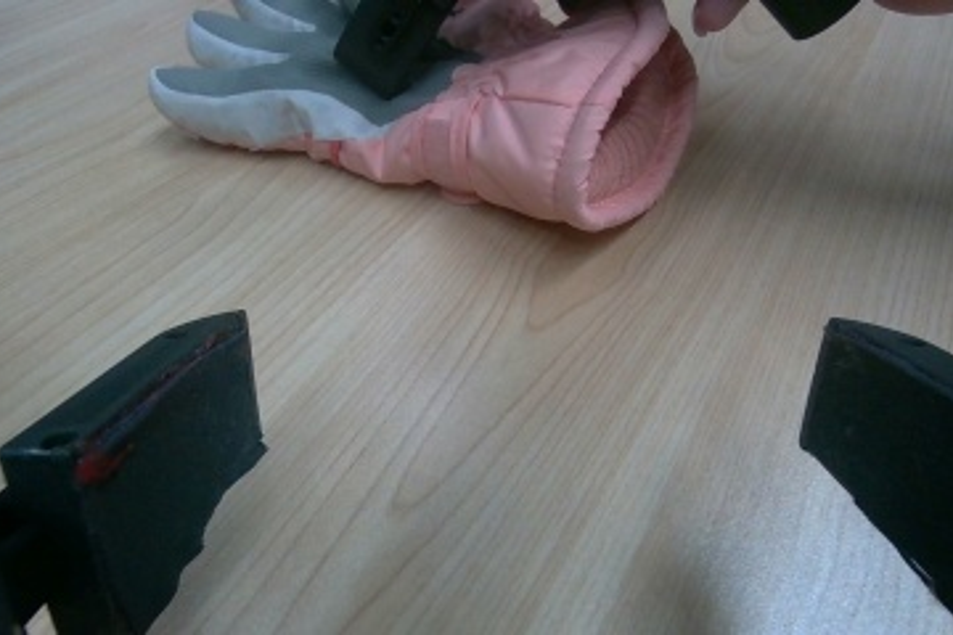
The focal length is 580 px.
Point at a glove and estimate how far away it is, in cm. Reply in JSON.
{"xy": [544, 125], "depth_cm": 15.5}
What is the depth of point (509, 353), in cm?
14.7
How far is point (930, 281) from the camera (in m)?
0.155
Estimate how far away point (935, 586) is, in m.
0.070
